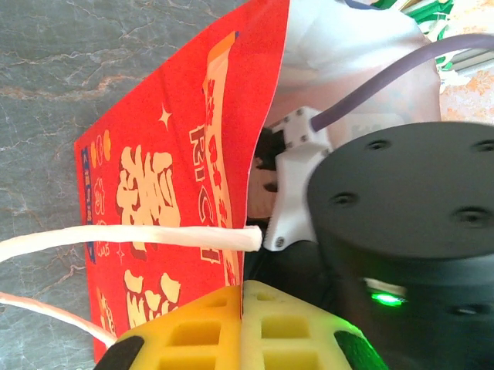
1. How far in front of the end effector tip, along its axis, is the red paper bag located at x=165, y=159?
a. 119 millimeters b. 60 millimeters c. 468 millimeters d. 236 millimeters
b. 60 millimeters
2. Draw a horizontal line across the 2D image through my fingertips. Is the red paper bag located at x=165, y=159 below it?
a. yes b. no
b. no
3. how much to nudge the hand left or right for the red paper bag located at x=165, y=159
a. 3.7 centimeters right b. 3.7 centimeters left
b. 3.7 centimeters left
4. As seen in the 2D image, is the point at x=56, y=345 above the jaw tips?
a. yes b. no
b. no
